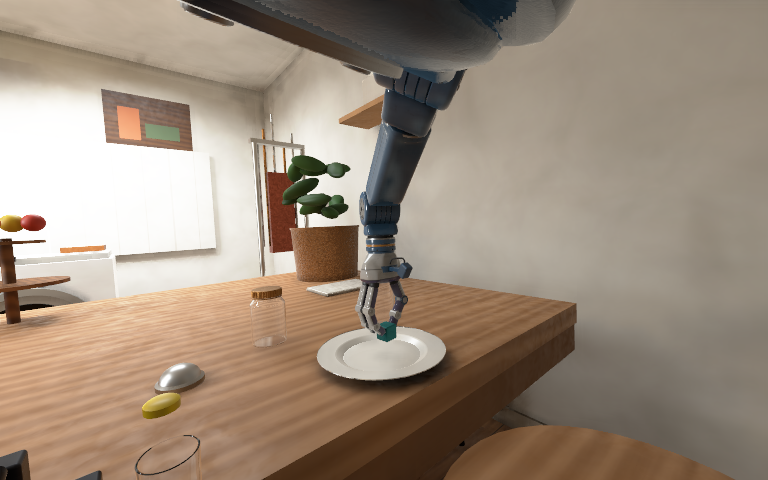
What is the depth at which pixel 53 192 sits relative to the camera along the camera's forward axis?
8.469 feet

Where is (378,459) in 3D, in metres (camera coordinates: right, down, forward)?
(-0.008, 0.316, 0.440)

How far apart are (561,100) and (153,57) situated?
11.612 feet

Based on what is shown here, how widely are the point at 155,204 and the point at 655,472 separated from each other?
12.343 ft

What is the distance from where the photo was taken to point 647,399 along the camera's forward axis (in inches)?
43.56

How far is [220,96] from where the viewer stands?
3.444 meters

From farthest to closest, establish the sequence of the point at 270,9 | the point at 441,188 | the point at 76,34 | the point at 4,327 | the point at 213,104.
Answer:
the point at 213,104 > the point at 76,34 > the point at 441,188 > the point at 4,327 > the point at 270,9

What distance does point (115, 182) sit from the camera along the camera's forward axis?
283.3cm

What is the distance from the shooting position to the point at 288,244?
7.741 ft

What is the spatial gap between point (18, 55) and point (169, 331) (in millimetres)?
3379

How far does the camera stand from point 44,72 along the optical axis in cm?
258.4

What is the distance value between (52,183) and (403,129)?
140.53 inches

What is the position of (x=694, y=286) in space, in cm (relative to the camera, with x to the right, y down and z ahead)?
(100.8, 15.1, 99.4)

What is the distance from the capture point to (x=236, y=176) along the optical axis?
11.686 ft

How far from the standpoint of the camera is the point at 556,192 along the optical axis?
1.290m

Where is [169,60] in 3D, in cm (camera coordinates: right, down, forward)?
(-207.6, -173.7, 296.4)

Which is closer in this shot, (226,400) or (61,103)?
(226,400)

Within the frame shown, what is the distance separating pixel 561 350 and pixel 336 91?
7.914ft

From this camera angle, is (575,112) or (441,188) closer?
(575,112)

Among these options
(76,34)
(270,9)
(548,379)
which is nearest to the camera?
(270,9)

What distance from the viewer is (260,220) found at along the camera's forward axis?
7.266 ft

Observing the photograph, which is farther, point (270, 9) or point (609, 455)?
point (609, 455)

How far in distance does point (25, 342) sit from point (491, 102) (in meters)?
1.872
